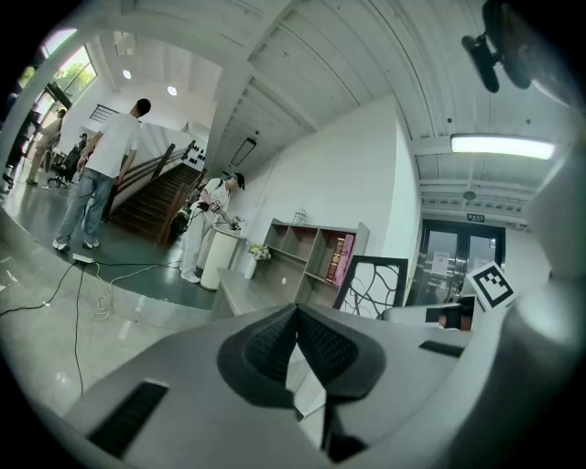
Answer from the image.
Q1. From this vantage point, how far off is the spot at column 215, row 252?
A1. 151.4 centimetres

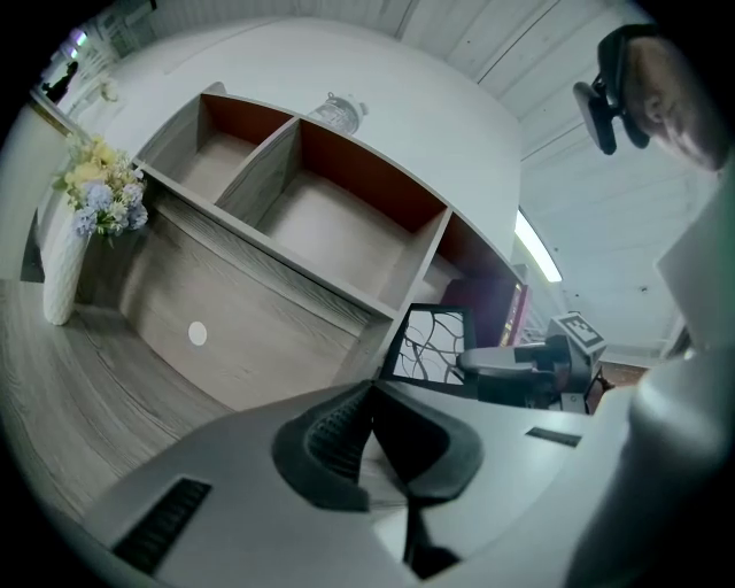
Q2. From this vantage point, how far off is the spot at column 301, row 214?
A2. 32.7 centimetres

